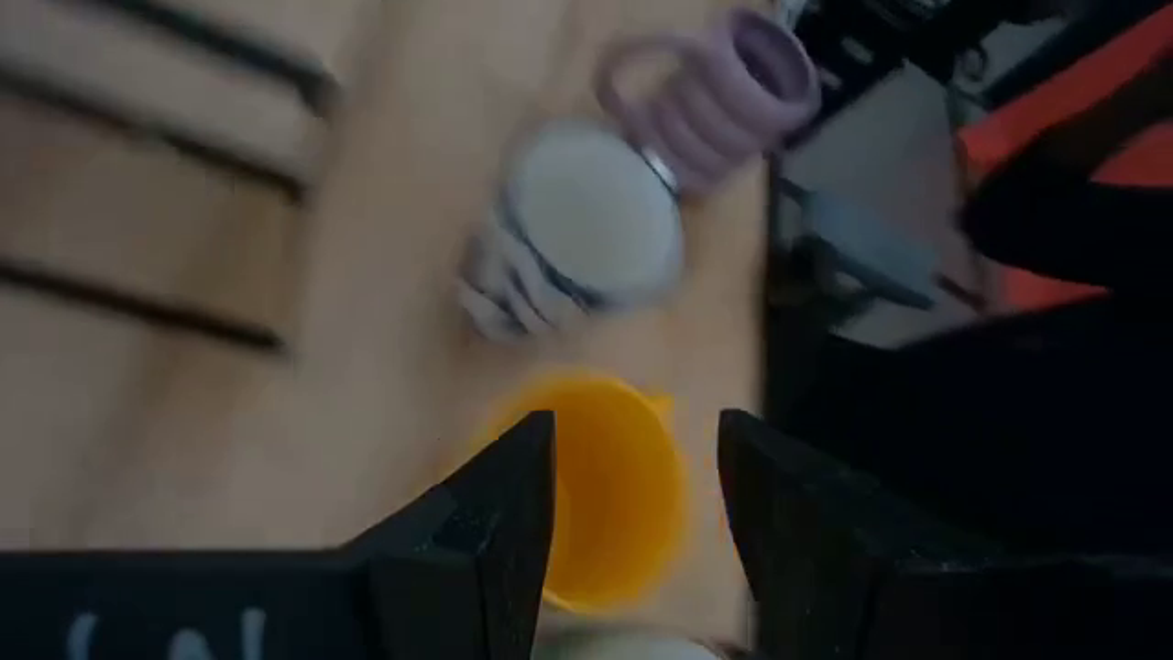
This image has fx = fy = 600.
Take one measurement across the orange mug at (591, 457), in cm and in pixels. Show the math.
Physical size ≈ 9.1 cm
Endpoints: (559, 376), (646, 592)
Apparent size = √((646 - 559)² + (592 - 376)²) = 233 px
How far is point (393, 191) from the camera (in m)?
0.334
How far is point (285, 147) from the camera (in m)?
0.311
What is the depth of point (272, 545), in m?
0.253
